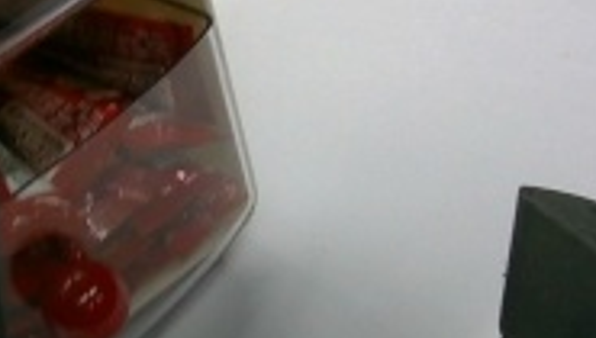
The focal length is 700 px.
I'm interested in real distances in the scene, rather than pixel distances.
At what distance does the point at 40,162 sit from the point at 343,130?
0.123 metres

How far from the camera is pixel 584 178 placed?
0.215 metres

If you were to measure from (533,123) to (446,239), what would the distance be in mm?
56

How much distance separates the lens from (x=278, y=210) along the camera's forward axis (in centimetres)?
22.2

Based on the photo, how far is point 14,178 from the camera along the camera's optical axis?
13.9 centimetres

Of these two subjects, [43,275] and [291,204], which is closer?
[43,275]

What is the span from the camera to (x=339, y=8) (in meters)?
0.304

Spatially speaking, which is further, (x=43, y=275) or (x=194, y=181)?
(x=194, y=181)

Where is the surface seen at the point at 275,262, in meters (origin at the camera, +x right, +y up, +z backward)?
(-0.007, -0.027, -0.207)

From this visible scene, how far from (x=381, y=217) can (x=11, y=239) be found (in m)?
0.114

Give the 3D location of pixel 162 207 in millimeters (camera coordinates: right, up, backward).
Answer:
(-32, -9, -164)

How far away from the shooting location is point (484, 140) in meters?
0.233

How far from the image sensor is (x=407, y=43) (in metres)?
0.277

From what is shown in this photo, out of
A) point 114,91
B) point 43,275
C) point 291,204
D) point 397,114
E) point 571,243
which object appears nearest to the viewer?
point 571,243

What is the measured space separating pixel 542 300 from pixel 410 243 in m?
0.113

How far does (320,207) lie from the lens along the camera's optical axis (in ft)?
0.723

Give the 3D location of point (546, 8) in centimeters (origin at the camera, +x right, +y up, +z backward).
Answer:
(9.2, 6.1, -28.1)

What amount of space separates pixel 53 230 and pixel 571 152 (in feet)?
0.516

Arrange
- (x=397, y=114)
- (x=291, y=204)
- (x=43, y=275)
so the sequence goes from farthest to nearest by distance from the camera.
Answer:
(x=397, y=114)
(x=291, y=204)
(x=43, y=275)

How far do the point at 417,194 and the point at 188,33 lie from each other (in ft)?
0.311

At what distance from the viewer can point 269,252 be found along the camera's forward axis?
21.0 cm

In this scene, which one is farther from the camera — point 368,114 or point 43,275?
point 368,114

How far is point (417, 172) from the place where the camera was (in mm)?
227
